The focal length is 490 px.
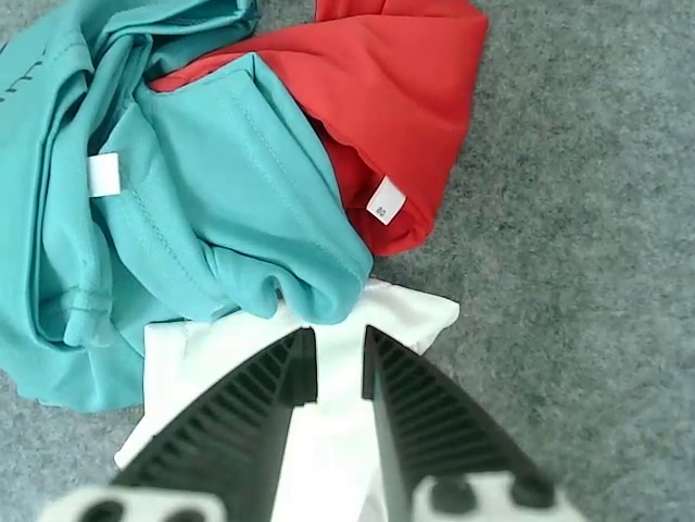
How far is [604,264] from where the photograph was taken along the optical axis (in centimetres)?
22.1

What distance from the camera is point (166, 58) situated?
16.5 cm

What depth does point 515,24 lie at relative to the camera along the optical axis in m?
0.197

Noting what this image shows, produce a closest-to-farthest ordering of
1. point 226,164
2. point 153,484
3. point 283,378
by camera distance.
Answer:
point 153,484, point 283,378, point 226,164

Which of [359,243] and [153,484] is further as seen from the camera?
[359,243]

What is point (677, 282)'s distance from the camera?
0.732 feet

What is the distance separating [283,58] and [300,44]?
11mm

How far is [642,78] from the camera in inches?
7.97

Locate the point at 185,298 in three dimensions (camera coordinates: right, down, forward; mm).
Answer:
(-49, 13, 161)

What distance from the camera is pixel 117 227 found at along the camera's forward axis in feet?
0.484

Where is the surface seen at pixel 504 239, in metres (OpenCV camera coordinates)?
(0.074, -0.008, 0.218)

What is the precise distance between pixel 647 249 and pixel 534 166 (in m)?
0.064

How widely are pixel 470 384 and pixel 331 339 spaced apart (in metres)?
0.085

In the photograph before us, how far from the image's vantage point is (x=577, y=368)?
0.234 meters

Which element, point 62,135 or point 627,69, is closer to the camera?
point 62,135

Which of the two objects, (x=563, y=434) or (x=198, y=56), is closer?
(x=198, y=56)

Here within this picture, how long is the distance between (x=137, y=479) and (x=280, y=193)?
9.6cm

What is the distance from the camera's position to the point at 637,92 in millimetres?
204

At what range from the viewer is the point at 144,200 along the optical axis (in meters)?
0.147

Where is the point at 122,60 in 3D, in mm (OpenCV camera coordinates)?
(-67, -61, 154)

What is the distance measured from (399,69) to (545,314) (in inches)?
5.26

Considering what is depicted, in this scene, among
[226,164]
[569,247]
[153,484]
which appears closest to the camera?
[153,484]
